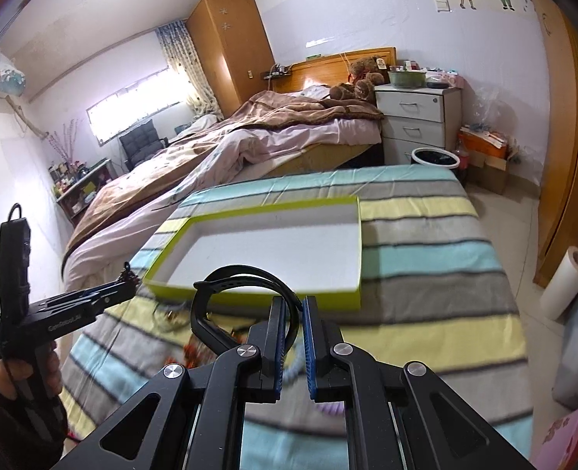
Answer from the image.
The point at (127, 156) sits 2166 millimeters from the camera.
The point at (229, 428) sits 40 millimeters from the camera.
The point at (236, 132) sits 870 millimeters from the camera.
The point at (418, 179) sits 351 millimeters from the camera.
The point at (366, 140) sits 1151 millimeters from the camera.
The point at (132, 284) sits 207 millimeters from the camera.
